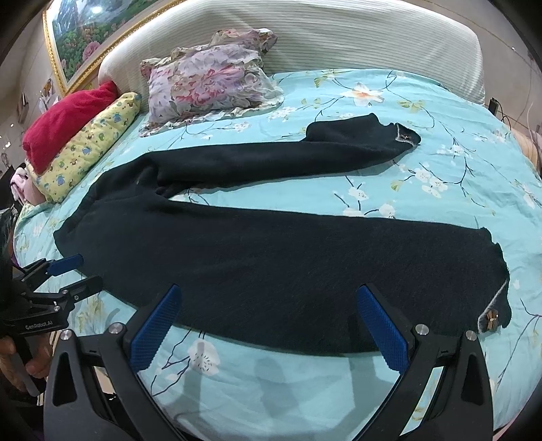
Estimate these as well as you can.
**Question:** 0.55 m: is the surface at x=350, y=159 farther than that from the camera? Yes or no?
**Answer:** No

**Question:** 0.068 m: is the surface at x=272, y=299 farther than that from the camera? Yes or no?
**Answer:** Yes

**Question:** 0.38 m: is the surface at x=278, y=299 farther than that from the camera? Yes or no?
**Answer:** No

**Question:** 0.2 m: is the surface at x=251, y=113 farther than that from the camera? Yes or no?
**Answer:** Yes

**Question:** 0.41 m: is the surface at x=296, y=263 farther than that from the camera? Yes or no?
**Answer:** No

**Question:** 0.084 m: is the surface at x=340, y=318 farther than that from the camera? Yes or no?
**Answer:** Yes

